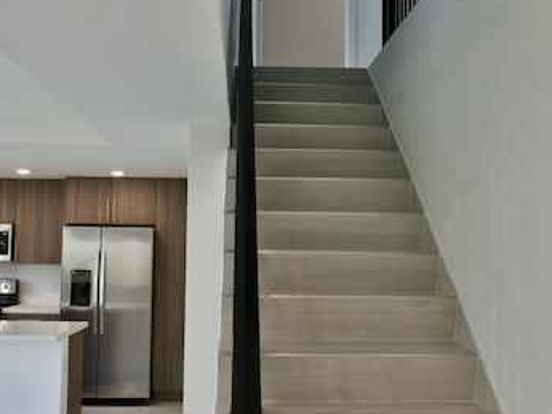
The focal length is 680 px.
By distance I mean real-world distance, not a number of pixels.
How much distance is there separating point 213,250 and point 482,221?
180 centimetres

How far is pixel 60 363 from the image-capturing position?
16.1 ft

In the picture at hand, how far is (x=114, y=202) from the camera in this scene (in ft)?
22.7

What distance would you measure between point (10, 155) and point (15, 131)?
814 millimetres

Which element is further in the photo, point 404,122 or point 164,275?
point 164,275

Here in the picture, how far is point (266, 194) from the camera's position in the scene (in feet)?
11.4

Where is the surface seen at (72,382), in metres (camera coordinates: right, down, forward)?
(-1.55, 1.34, 5.21)

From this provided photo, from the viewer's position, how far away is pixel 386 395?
2.55 meters

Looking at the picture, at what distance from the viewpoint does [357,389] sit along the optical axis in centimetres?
256

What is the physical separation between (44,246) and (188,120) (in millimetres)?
3865

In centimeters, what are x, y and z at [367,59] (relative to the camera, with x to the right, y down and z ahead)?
(80, -130, 601)

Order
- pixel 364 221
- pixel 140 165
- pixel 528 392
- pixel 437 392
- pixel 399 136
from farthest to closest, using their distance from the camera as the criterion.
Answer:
pixel 140 165 > pixel 399 136 > pixel 364 221 > pixel 437 392 > pixel 528 392

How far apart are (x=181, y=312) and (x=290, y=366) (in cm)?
453

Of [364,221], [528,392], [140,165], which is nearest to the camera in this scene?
[528,392]

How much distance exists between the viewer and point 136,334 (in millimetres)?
6648

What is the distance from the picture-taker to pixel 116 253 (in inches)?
263

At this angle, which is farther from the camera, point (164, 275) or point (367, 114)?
point (164, 275)

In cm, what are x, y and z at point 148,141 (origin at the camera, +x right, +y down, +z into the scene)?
(-89, -45, 470)

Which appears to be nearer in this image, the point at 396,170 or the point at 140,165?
the point at 396,170

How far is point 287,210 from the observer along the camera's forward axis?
136 inches

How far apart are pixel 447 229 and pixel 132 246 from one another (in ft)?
14.1

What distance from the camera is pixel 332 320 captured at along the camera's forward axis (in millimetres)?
2842

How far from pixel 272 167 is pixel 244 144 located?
1.53 meters
